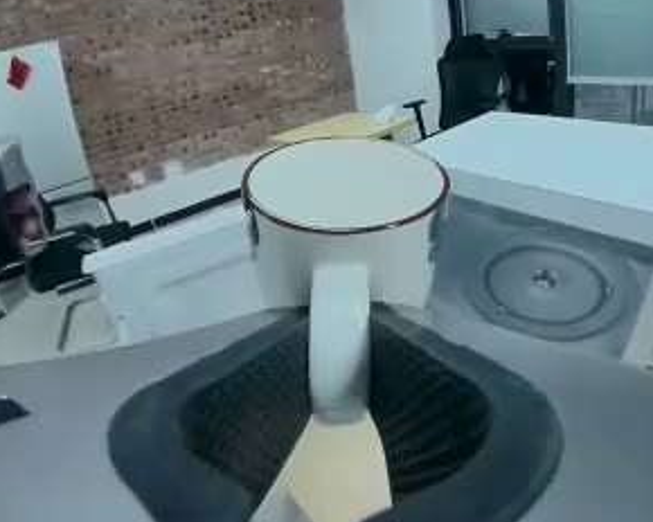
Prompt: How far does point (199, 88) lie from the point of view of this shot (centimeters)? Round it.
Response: It's 250 centimeters away.

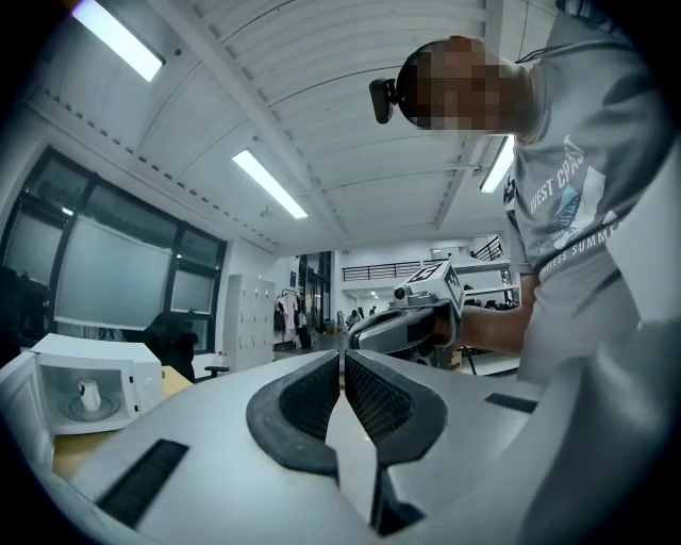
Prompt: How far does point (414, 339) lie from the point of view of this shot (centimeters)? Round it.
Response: It's 17 centimeters away.

